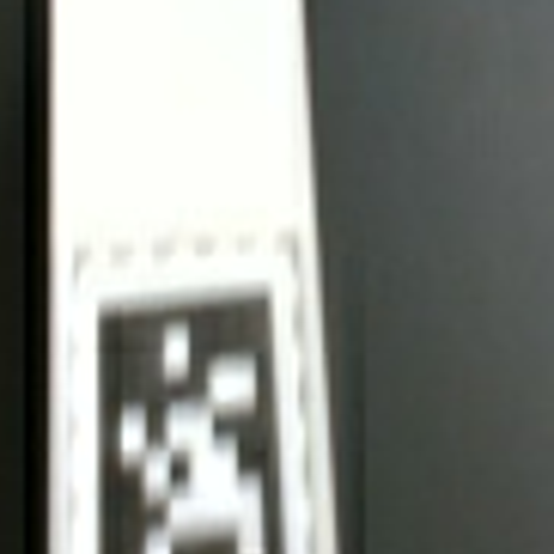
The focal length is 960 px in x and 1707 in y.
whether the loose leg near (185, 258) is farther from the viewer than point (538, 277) no
